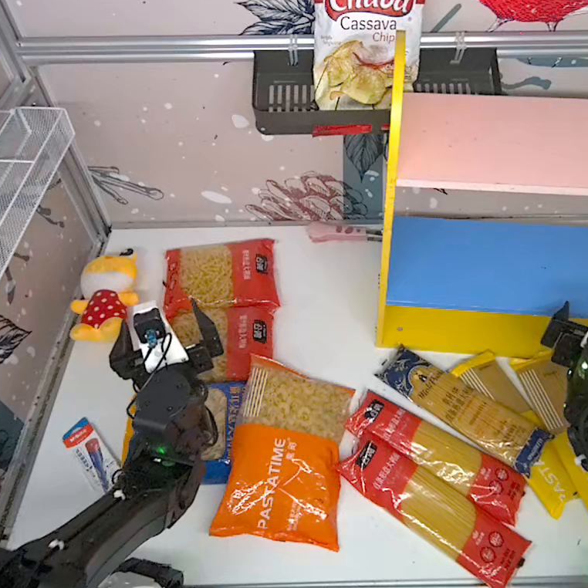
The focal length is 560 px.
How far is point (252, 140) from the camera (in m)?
1.13
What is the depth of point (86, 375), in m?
1.01
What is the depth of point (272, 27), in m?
0.96
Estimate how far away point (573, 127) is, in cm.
79.3
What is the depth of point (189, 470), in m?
0.65
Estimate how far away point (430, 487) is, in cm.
83.3
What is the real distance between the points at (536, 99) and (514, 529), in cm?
63.9
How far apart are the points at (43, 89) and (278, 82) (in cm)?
43.0
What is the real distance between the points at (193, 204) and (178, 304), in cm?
28.7
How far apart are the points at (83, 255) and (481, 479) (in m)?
0.95
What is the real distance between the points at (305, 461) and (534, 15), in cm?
81.8
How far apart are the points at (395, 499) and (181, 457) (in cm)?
34.1
